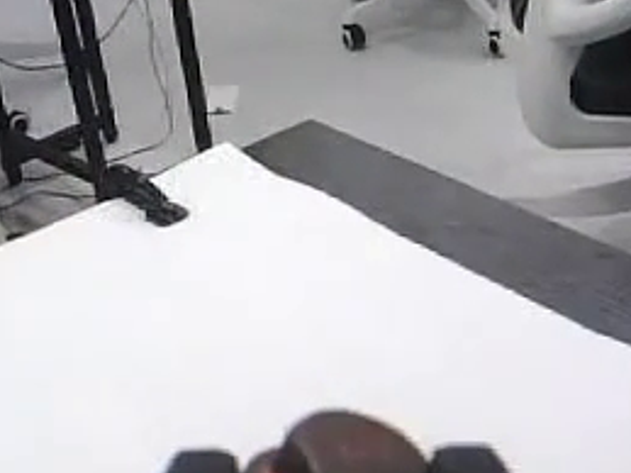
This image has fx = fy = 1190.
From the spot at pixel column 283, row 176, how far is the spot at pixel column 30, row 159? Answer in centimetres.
189 centimetres
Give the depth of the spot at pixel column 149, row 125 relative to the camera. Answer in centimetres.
257 centimetres
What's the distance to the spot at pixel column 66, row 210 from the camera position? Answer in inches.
93 inches
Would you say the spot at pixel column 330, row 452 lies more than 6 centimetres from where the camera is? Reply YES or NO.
YES
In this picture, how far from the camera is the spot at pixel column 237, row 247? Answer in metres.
0.69 metres
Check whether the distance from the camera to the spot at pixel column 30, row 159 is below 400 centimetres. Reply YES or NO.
YES
